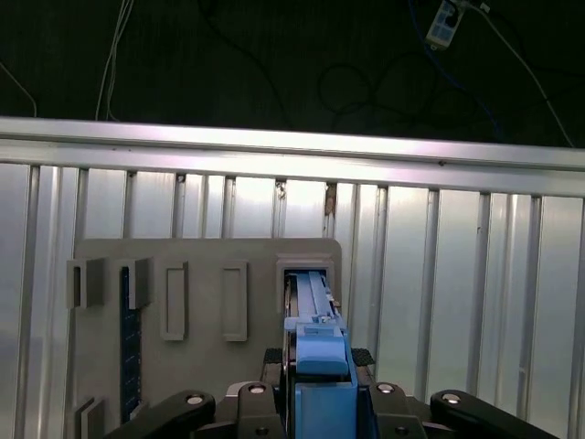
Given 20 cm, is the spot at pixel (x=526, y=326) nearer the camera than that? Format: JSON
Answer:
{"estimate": false}
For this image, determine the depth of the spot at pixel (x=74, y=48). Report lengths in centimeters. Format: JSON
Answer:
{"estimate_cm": 115.4}
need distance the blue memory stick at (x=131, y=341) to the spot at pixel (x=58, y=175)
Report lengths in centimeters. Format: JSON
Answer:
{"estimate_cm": 14.7}
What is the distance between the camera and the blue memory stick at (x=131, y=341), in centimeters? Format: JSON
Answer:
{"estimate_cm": 26.7}
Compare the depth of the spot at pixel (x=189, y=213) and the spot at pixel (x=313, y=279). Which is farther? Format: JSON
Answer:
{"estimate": "spot at pixel (x=189, y=213)"}
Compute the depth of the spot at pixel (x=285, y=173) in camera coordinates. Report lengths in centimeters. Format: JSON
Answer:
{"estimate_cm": 28.6}
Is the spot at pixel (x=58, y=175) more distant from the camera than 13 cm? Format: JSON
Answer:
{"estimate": true}
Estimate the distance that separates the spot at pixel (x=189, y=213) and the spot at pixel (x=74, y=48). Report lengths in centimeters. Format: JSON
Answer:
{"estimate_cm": 120.1}
